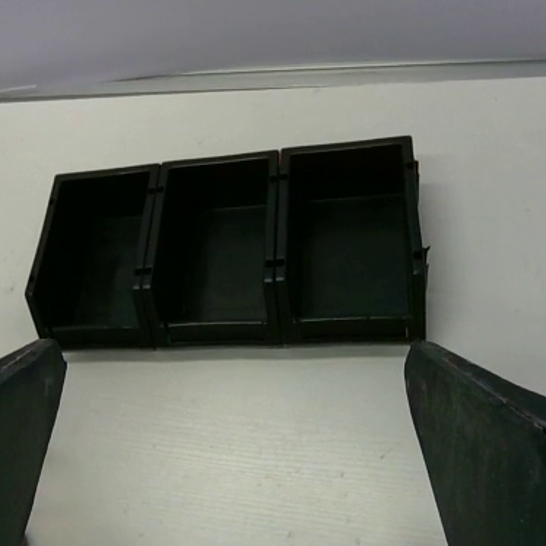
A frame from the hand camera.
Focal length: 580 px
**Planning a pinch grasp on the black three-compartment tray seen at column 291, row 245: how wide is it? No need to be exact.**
18 centimeters

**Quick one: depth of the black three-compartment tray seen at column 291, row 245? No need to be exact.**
51 centimeters

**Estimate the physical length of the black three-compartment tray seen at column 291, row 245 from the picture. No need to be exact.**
36 centimeters

